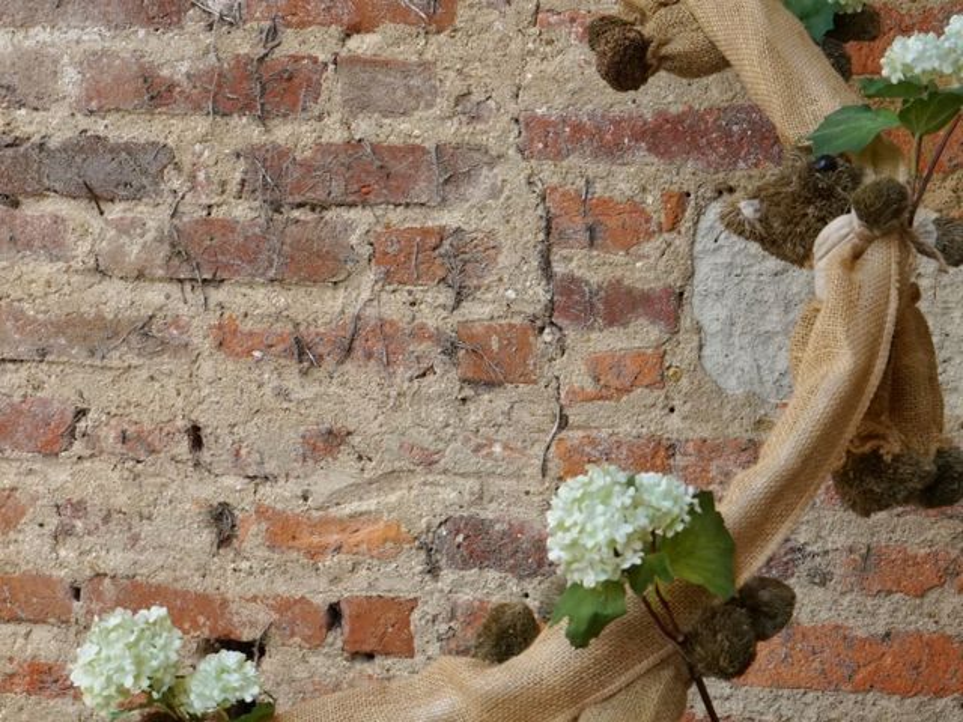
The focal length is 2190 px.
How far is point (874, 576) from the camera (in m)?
2.089
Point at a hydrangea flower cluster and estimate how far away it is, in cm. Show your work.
Position in the image: (613, 521)
Edges: (548, 552), (689, 486)
Span in pixels = √((689 - 548)² + (552 - 486)²) = 156 px
True span ≈ 9.6 cm
Depth = focal length × true span / span in pixels = 2190 × 9.6 / 156 = 134.8 cm
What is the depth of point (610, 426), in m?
2.112
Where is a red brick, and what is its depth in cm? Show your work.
Position in the image: (655, 139)
Edges: (522, 136), (778, 142)
Span in pixels = √((778 - 522)² + (142 - 136)²) = 256 px
True span ≈ 24.3 cm
Depth = focal length × true span / span in pixels = 2190 × 24.3 / 256 = 207.9 cm
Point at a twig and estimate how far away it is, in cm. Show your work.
Position in the image: (554, 427)
Edges: (542, 480), (557, 376)
Span in pixels = √((557 - 542)² + (480 - 376)²) = 105 px
True span ≈ 10.1 cm
Depth = focal length × true span / span in pixels = 2190 × 10.1 / 105 = 210.7 cm
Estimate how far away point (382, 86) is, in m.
2.130
